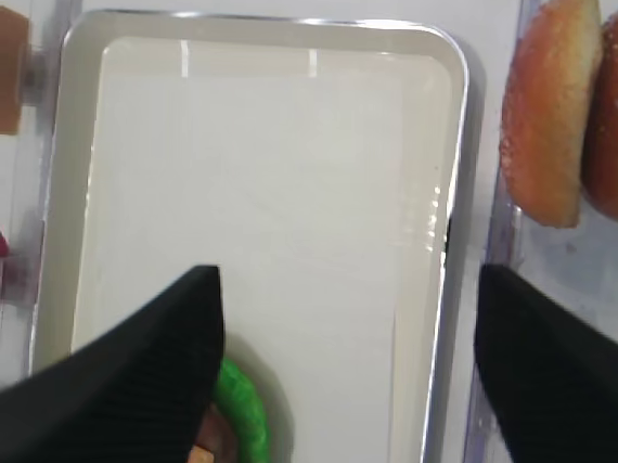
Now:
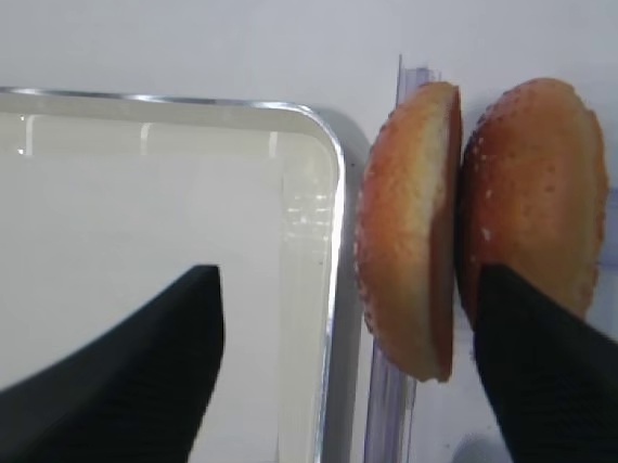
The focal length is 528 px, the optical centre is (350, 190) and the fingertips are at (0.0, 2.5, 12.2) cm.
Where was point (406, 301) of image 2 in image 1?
[563, 141]
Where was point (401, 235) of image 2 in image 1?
[565, 87]
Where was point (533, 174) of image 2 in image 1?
out of view
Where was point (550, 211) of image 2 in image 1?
out of view
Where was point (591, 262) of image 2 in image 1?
out of view
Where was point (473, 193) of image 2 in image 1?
[604, 76]
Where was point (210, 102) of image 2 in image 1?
[356, 22]
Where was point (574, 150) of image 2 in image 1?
out of view
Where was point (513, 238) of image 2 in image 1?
out of view
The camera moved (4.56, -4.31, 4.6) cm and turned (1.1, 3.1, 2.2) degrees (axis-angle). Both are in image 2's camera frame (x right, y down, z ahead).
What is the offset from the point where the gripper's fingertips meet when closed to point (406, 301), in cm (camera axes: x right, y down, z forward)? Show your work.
Same point in image 1: (563, 141)
Lens distortion: small
Corrected for the turn = (563, 141) rotated by (-1.1, -3.1, -2.2) degrees = (528, 145)
Parallax in y = 145 - 301 = -156 px
Pixels from centre = 145 - 190 = -45 px
Depth = (focal length × move down - pixels from centre × move ahead) / parallax = (528 × (-4.31) - (-45) × 4.6) / (-156) = (-2275.68 - (-207)) / (-156) = -2068.68 / (-156) = 13.3 cm
Right of the camera = (x - centre x) × depth / focal length = (406 - 350) × 13.3 / 528 = 1.4 cm
Down from the camera = (y - centre y) × depth / focal length = (301 - 190) × 13.3 / 528 = 2.8 cm
Offset = (right, down, depth) - fingertips = (1.4, 2.8, 13.3) - (0.0, 2.5, 12.2) = (1.4, 0.3, 1.1) cm
Would closing now pinch that exact spot? maybe
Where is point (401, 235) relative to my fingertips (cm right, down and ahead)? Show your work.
Same point in image 1: (565, 87)
Lens distortion: small
Corrected for the turn = (565, 87) rotated by (-1.1, -3.1, -2.2) degrees = (528, 92)
Parallax in y = 92 - 235 = -143 px
Pixels from centre = 92 - 190 = -98 px
Depth = (focal length × move down - pixels from centre × move ahead) / parallax = (528 × (-4.31) - (-98) × 4.6) / (-143) = (-2275.68 - (-450.8)) / (-143) = -1824.88 / (-143) = 12.8 cm
Right of the camera = (x - centre x) × depth / focal length = (401 - 350) × 12.8 / 528 = 1.2 cm
Down from the camera = (y - centre y) × depth / focal length = (235 - 190) × 12.8 / 528 = 1.1 cm
Offset = (right, down, depth) - fingertips = (1.2, 1.1, 12.8) - (0.0, 2.5, 12.2) = (1.2, -1.4, 0.6) cm
Would closing now pinch that exact spot? maybe
